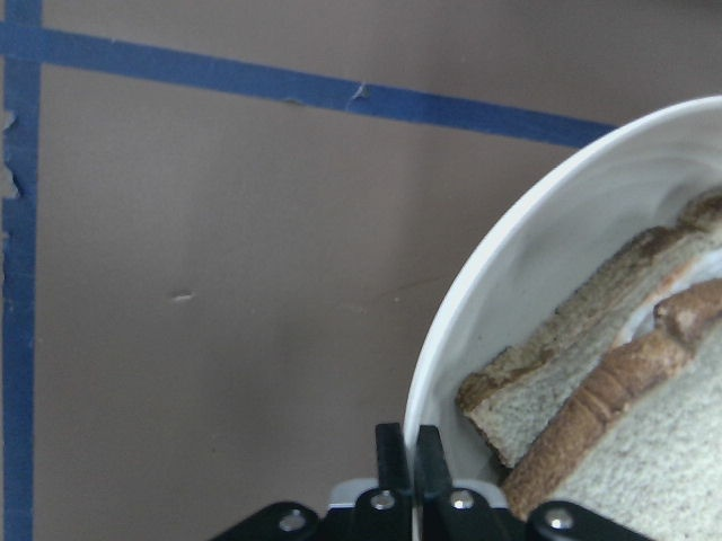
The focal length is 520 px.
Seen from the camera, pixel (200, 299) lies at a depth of 0.18 meters.
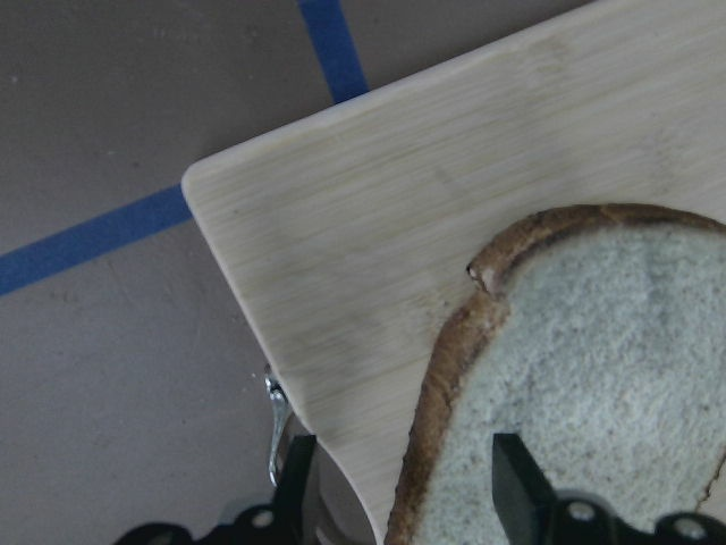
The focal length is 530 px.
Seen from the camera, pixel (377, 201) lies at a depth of 0.14 meters.
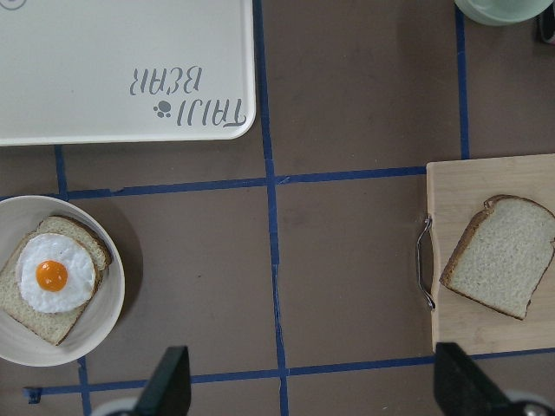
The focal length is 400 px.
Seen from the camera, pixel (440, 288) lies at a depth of 0.48 meters.
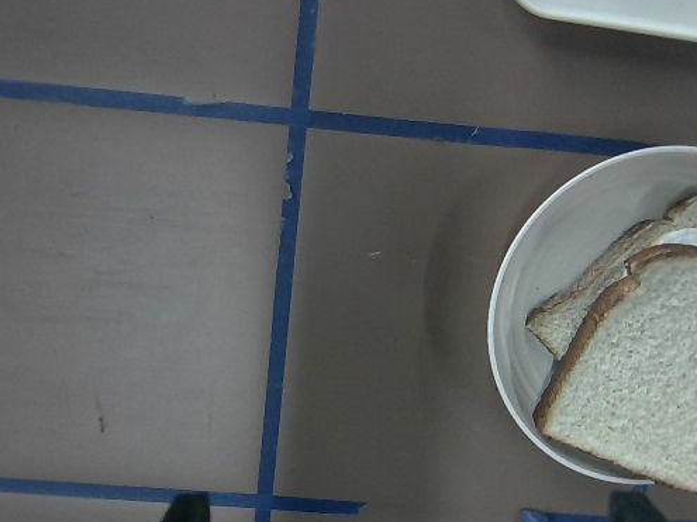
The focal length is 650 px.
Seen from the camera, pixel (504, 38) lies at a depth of 0.37 meters.
